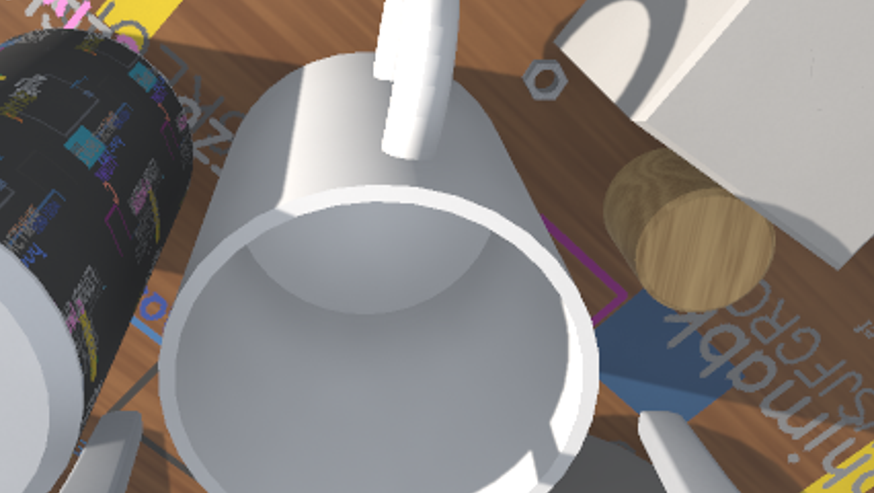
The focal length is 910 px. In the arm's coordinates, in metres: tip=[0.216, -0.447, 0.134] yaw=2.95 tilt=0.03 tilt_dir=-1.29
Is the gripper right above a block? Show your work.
Block: pixel (782, 60)
Spot straight below the gripper: (372, 195)
Offset right in the picture: about 0.072 m
Offset up in the picture: about 0.055 m
Picture right, in the arm's axes = (cos(yaw), sin(yaw)) = (cos(2.95), sin(2.95)) = (-0.982, 0.190)
Picture up, in the arm's axes = (-sin(yaw), cos(yaw)) = (-0.190, -0.982)
Move = offset right * picture right + offset up * picture up = 0.072 * (-0.982, 0.190) + 0.055 * (-0.190, -0.982) = (-0.081, -0.040) m
Goal = tip + move = (0.216, -0.447) + (-0.081, -0.040) = (0.135, -0.487) m
Length of the move = sqrt((-0.081)^2 + (-0.040)^2) = 0.090 m
Lined up (within 0.02 m)? 0.090 >= 0.02, so no
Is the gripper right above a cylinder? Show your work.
Cylinder: pixel (686, 233)
Spot straight below the gripper: (372, 195)
Offset right in the picture: about 0.076 m
Offset up in the picture: about 0.003 m
Picture right, in the arm's axes = (cos(yaw), sin(yaw)) = (cos(2.95), sin(2.95)) = (-0.982, 0.190)
Picture up, in the arm's axes = (-sin(yaw), cos(yaw)) = (-0.190, -0.982)
Move = offset right * picture right + offset up * picture up = 0.076 * (-0.982, 0.190) + 0.003 * (-0.190, -0.982) = (-0.075, 0.011) m
Goal = tip + move = (0.216, -0.447) + (-0.075, 0.011) = (0.141, -0.436) m
Length of the move = sqrt((-0.075)^2 + 0.011^2) = 0.076 m
Lined up (within 0.02 m)? 0.076 >= 0.02, so no
